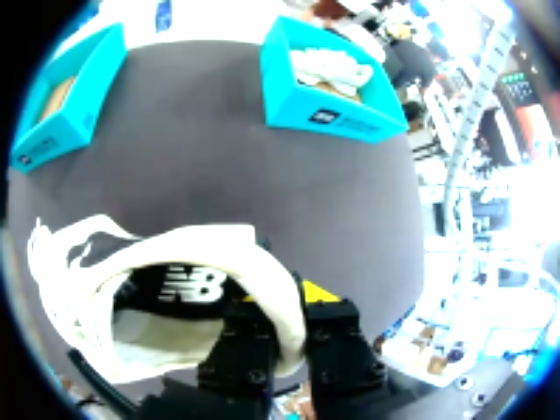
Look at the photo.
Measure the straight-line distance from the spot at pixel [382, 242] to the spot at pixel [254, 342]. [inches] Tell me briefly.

approx 20.6in

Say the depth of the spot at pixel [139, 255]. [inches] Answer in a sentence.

It's 2.5in away.

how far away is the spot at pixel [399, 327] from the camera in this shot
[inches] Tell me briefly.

58.9in.

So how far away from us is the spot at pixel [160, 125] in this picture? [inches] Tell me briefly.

Looks like 10.2in.

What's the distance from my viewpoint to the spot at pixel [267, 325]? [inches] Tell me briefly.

About 2.9in.

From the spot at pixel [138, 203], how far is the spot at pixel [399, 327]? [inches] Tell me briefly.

Close to 90.3in.

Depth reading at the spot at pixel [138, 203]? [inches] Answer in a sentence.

It's about 9.4in away.

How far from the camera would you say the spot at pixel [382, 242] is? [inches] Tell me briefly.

19.7in, roughly.

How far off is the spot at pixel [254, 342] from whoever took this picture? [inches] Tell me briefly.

2.5in, roughly.

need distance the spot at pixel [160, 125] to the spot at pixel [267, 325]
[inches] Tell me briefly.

Looks like 15.1in.

